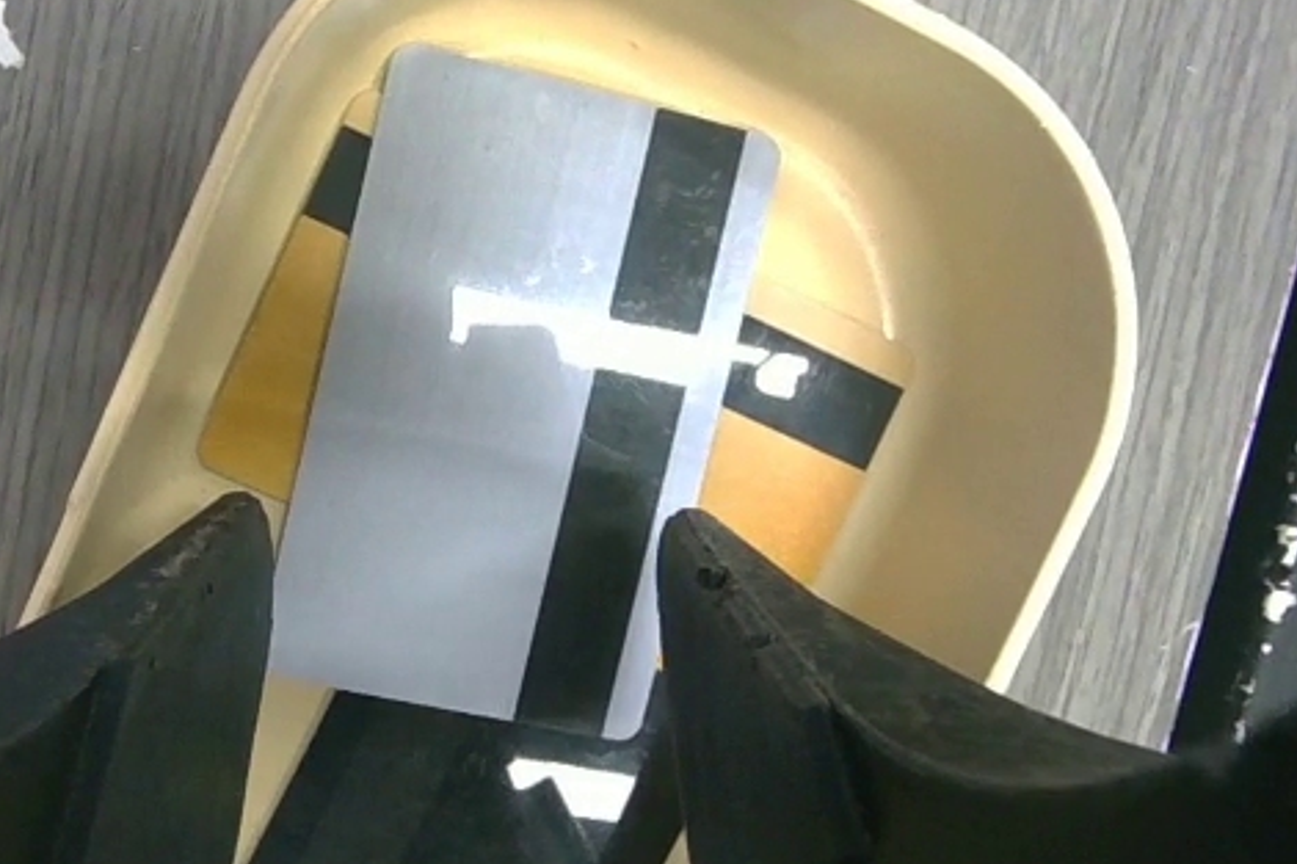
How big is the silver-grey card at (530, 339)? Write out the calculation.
Real span ≈ 8.6 cm
Edge pixels: (443, 709), (590, 88)
Apparent span = √((590 − 443)² + (709 − 88)²) = 638 px
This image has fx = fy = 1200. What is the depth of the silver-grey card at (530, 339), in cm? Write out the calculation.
Distance = focal length × real span ÷ apparent span = 1200 × 8.6 ÷ 638 = 16.2 cm
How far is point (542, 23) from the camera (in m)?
0.155
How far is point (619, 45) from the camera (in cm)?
15.7
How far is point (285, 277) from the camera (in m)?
0.155
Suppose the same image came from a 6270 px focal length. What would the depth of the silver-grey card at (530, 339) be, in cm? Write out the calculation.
Distance = focal length × real span ÷ apparent span = 6270 × 8.6 ÷ 638 = 84.5 cm
